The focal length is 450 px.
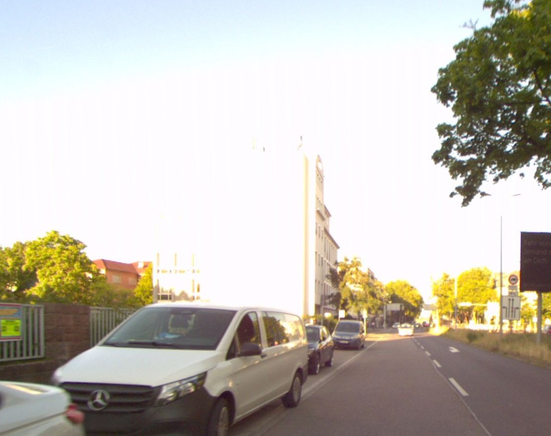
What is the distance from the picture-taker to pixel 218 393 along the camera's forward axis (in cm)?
542

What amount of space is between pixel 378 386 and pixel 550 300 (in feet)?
211

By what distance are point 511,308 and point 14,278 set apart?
7088 centimetres

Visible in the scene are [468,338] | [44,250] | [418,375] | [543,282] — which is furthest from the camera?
[44,250]

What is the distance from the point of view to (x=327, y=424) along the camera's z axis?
702 cm

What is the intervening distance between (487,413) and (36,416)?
21.3 ft

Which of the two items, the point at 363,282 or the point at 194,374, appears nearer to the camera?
the point at 194,374

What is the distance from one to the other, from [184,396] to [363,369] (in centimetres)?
1183

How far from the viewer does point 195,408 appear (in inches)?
197

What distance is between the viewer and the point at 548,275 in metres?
17.7

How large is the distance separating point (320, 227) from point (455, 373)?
157ft

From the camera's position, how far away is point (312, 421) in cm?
736

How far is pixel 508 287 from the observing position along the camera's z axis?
75.8 feet

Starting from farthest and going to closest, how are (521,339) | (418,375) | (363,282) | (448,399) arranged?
1. (363,282)
2. (521,339)
3. (418,375)
4. (448,399)

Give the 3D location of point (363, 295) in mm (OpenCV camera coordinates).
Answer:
(11511, 9671, 58447)

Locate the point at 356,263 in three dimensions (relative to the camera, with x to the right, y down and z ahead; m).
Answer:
(11.21, 5.76, 62.17)

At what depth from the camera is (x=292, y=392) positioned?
8154mm

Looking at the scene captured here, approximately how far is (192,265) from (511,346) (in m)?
53.3

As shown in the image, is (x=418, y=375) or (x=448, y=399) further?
(x=418, y=375)

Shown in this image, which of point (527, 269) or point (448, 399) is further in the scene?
point (527, 269)

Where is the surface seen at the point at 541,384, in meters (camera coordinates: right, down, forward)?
(6.54, 3.92, 9.52)

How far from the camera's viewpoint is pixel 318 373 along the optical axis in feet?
47.5

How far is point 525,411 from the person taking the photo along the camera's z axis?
22.0 ft
